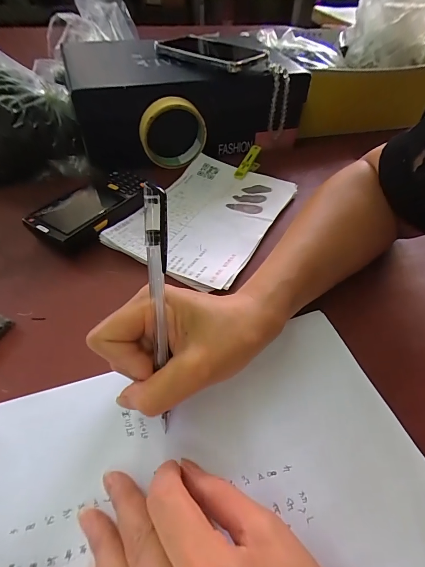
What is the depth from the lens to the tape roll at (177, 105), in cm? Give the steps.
Edges: (172, 96), (172, 169)
Actual span across the view ≈ 9.7 cm
Span in pixels = 169 - 96 = 73 px
Focal length ≈ 320 px
Distance from the camera = focal length · actual span / span in pixels = 320 · 9.7 / 73 = 42.5 cm
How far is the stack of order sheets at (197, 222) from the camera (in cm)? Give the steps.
Edges: (100, 242), (295, 185)
Actual span across the view ≈ 24.2 cm
Span in pixels = √((295 - 100)² + (242 - 185)²) = 203 px
Distance from the camera = focal length · actual span / span in pixels = 320 · 24.2 / 203 = 38.1 cm
